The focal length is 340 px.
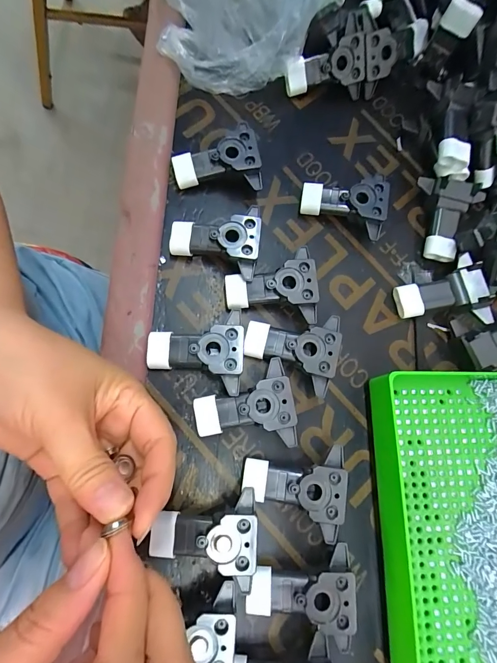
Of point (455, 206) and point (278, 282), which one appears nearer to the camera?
point (278, 282)

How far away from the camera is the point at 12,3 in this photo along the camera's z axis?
91.8 cm

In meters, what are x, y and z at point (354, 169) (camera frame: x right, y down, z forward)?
(0.094, -0.144, 0.299)

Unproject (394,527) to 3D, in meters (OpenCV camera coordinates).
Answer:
(0.100, 0.134, 0.231)

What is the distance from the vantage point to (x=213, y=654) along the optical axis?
189 mm

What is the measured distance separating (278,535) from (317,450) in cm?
6.2

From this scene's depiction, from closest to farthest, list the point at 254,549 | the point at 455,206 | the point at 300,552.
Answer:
the point at 254,549 → the point at 300,552 → the point at 455,206

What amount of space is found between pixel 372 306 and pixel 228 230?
128mm

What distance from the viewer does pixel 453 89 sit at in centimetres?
27.3

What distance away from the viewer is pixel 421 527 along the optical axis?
9.01 inches

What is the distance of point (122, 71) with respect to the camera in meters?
1.089

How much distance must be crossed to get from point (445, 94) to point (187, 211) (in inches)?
9.01

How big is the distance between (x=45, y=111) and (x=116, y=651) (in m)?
1.376

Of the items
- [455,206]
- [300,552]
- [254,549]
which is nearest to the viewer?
[254,549]

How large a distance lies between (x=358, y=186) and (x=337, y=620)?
0.293 m

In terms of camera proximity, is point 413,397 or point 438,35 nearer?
point 413,397

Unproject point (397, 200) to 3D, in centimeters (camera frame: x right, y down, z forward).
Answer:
(13.0, -11.4, 29.5)

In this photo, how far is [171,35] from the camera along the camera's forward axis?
0.268m

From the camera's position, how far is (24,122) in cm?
110.9

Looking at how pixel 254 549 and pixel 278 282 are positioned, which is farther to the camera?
pixel 278 282

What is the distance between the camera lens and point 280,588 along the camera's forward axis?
20.8cm

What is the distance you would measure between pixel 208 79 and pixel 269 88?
5.7 cm

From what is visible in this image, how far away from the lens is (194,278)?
25.8 centimetres
